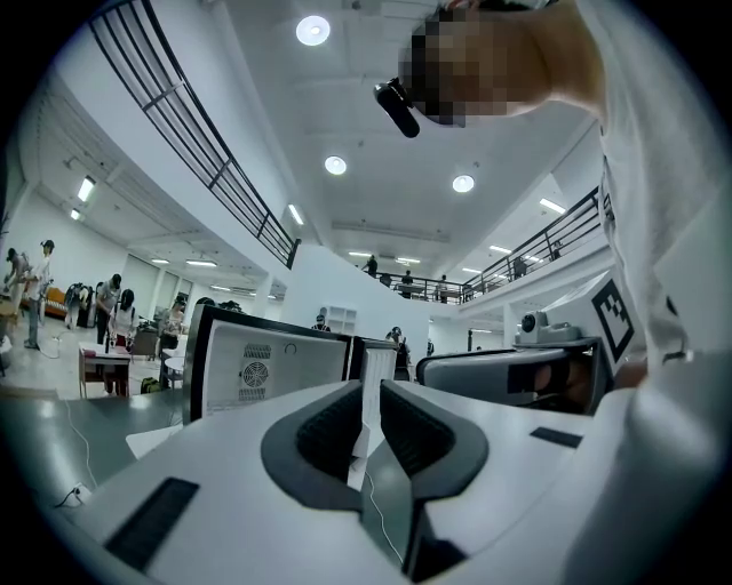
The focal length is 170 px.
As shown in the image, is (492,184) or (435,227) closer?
(492,184)

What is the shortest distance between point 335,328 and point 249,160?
3966 millimetres

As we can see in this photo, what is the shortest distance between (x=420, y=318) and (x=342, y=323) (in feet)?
6.594

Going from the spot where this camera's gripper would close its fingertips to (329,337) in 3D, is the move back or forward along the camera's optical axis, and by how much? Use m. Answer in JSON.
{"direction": "forward", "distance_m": 0.373}

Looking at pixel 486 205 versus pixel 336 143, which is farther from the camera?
pixel 486 205

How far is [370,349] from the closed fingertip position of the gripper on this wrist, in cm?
47.2

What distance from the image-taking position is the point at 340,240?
658.8 centimetres

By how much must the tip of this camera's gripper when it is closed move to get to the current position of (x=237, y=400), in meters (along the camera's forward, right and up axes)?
(0.295, -0.410, -0.270)

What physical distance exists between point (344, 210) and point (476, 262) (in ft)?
16.986

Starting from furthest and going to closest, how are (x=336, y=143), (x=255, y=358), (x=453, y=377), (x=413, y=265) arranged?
(x=413, y=265) → (x=336, y=143) → (x=255, y=358) → (x=453, y=377)

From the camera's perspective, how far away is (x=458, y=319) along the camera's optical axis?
17.934 feet

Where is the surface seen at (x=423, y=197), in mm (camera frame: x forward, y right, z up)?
(4175, 1487, 2653)

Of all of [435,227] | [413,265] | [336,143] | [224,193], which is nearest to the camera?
[224,193]

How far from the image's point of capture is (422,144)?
2854 millimetres

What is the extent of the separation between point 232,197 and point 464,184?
4.768m

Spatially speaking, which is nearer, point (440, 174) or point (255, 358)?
point (255, 358)

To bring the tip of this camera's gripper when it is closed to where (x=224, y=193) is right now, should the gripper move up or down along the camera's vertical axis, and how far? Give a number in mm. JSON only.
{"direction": "up", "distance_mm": 1713}

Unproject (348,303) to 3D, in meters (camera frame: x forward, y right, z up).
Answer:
(4.215, -0.498, -0.202)

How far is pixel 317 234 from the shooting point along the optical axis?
5.581 metres

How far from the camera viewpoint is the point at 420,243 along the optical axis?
5.997 metres

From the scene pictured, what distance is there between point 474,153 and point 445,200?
1479 millimetres

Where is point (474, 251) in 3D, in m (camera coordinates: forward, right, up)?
(5.532, 3.774, 1.553)

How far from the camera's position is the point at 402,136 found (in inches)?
109.49

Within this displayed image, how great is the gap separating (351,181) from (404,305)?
11.810 feet

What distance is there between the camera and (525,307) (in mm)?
3280

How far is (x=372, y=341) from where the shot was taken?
1.930 feet

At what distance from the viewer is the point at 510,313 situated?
10.825 ft
